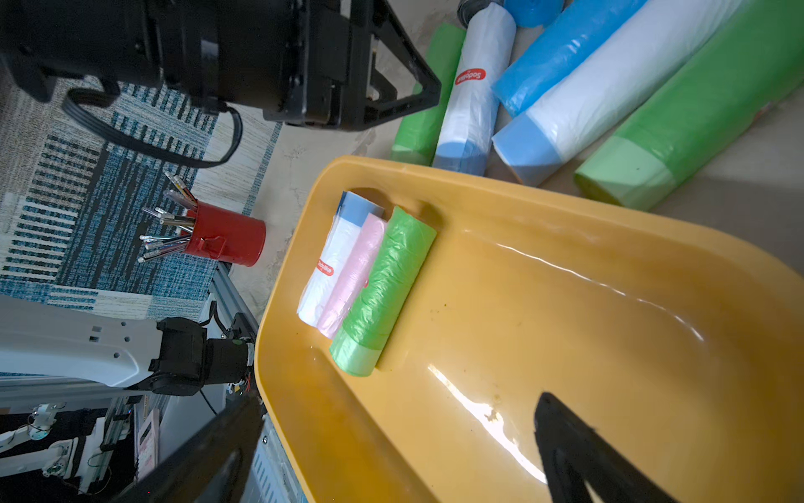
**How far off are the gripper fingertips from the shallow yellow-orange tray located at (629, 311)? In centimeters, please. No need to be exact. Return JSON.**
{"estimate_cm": 16}

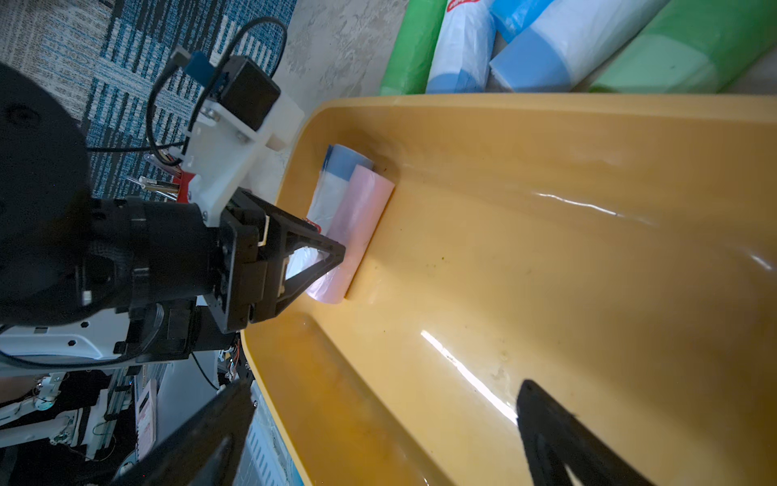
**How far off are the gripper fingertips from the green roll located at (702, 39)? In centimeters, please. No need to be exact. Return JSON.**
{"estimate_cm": 19}

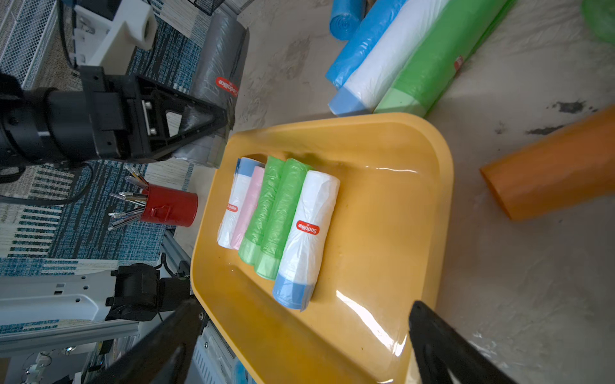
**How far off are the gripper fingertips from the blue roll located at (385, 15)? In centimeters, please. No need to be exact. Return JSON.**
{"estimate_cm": 30}

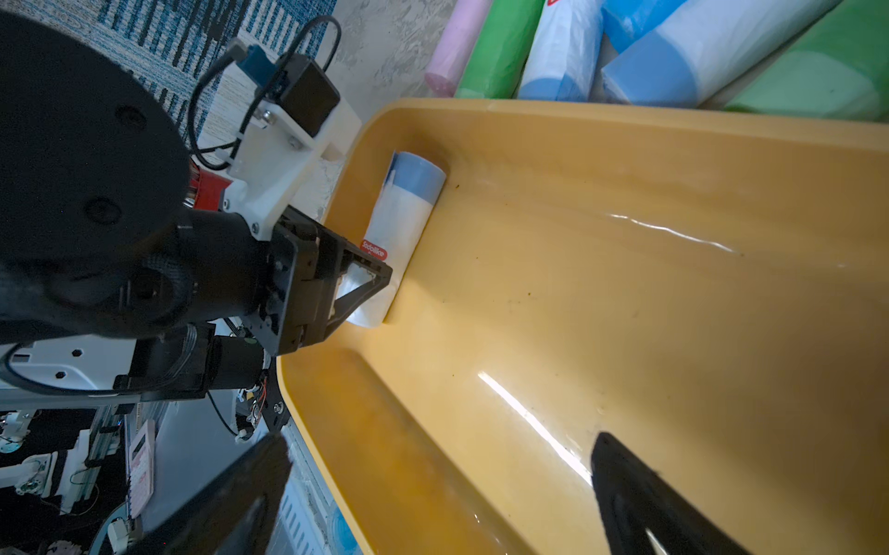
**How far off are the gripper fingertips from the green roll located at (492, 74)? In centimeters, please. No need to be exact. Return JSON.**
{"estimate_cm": 25}

